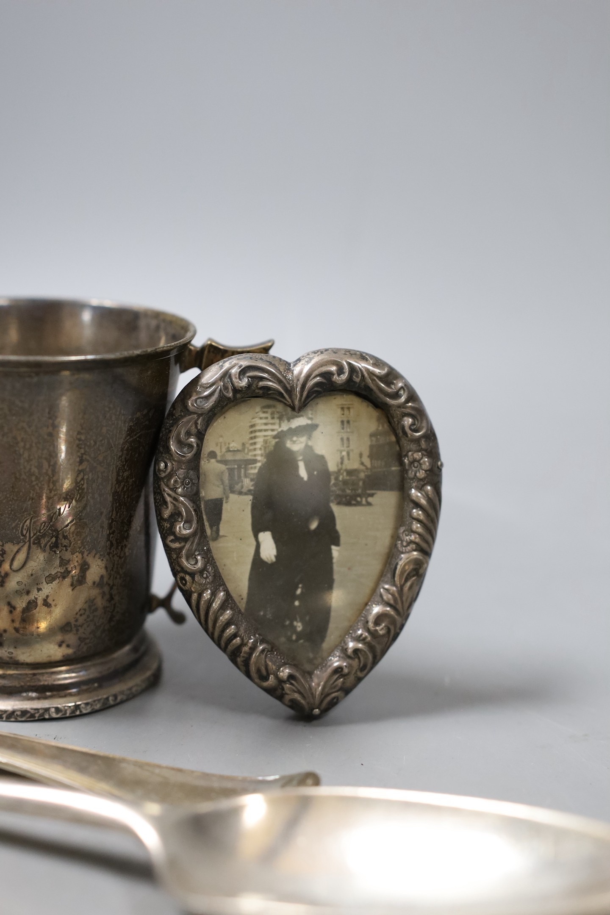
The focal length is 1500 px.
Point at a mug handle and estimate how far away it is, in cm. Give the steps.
Location: (203, 363)
Endpoints: (167, 613), (220, 344)
Span in the image = sqrt((220 - 167)^2 + (613 - 344)^2) = 274 px
Physical span ≈ 6.1 cm
Depth = focal length * physical span / span in the image = 1500 * 6.1 / 274 = 33.4 cm
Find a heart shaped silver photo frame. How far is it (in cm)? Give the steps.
Location: (299, 514)
Endpoints: (291, 363), (310, 715)
Span in the image = sqrt((310 - 291)^2 + (715 - 363)^2) = 353 px
Physical span ≈ 7.3 cm
Depth = focal length * physical span / span in the image = 1500 * 7.3 / 353 = 31.0 cm
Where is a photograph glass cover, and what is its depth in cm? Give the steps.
Location: (302, 514)
Endpoints: (302, 413), (305, 668)
Span in the image = sqrt((305 - 302)^2 + (668 - 413)^2) = 255 px
Physical span ≈ 5.3 cm
Depth = focal length * physical span / span in the image = 1500 * 5.3 / 255 = 31.2 cm
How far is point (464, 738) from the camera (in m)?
0.306
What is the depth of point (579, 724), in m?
0.312
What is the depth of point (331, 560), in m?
0.311
